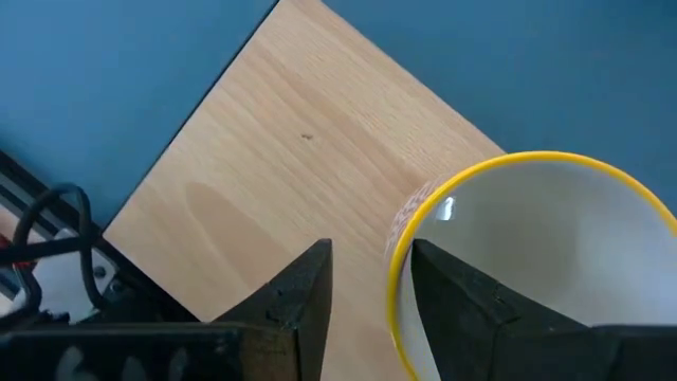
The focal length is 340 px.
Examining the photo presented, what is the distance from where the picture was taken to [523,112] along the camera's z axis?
0.242 metres

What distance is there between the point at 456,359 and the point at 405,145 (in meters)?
0.145

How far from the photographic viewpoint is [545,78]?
0.785 feet

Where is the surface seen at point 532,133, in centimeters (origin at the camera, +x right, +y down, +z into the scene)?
(13.6, -4.3, 24.2)

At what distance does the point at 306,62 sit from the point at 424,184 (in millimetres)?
100

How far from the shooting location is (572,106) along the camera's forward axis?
0.785 feet

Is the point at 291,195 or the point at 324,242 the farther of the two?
the point at 291,195

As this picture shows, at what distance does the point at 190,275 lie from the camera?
0.701ft

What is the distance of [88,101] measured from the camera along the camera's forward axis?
26.5 centimetres

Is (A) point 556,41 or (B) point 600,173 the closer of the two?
(B) point 600,173

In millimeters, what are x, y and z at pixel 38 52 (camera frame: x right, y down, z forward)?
(-236, -110, 264)

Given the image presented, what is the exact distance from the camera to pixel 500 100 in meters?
0.242

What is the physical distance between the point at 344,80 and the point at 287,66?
35mm

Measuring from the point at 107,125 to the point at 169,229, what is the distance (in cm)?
11.9

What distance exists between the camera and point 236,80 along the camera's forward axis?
0.675ft

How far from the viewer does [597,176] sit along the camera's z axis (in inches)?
4.21

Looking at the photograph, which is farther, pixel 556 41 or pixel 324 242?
pixel 556 41
